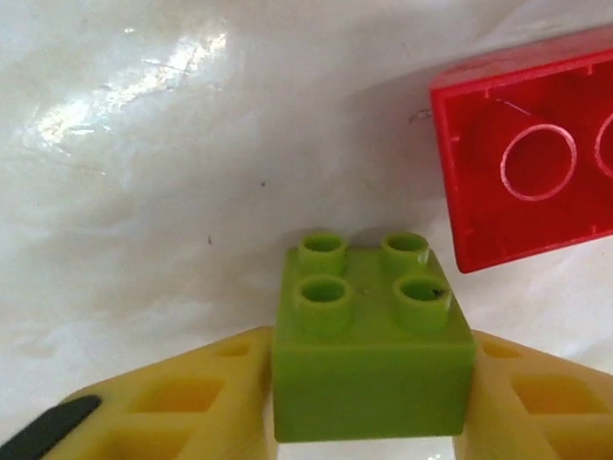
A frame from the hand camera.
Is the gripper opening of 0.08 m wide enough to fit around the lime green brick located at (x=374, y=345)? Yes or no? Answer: yes
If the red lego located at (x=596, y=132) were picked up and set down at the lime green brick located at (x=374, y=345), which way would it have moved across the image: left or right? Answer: left
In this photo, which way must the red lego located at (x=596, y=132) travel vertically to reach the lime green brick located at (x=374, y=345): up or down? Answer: down
